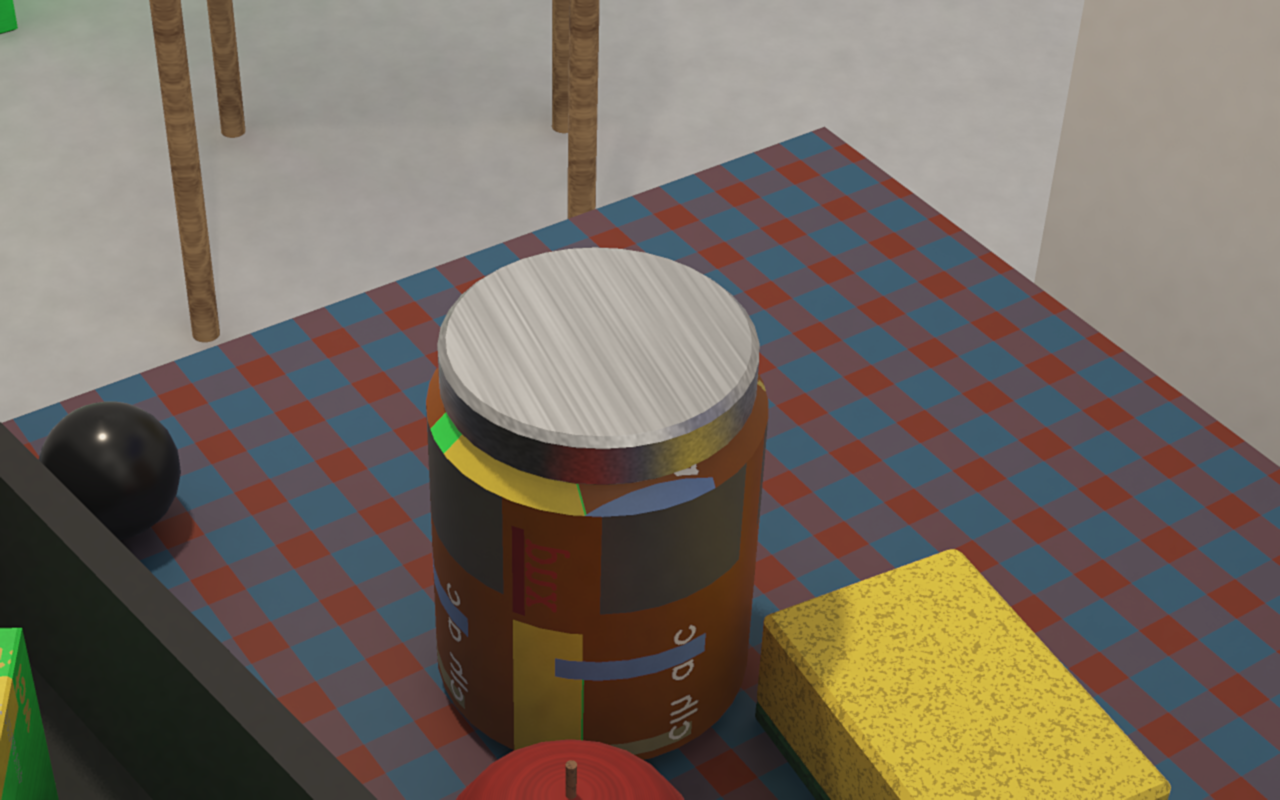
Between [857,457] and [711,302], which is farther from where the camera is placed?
[857,457]

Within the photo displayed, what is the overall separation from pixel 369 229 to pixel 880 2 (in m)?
0.799

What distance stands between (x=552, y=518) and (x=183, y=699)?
0.094 m

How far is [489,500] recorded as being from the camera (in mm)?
515

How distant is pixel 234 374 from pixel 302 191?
1760 mm

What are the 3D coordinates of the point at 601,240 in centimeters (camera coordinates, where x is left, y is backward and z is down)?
(1.3, -75.3, -5.5)

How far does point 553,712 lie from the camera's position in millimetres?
552

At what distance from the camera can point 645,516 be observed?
51.0 centimetres

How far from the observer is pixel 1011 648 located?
1.818 ft

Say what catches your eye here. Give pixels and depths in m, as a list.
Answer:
- jar (595, 499): 0.508 m

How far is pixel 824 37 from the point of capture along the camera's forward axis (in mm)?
2713

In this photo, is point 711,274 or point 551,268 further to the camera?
point 711,274

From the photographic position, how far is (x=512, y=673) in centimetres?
54.8

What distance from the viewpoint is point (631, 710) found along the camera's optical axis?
21.71 inches

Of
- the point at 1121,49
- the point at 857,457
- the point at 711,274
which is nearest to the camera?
the point at 857,457

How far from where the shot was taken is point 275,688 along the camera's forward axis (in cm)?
58.9

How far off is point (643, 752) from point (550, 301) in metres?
0.120

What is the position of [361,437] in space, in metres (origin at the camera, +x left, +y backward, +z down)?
(0.085, -0.669, 0.012)
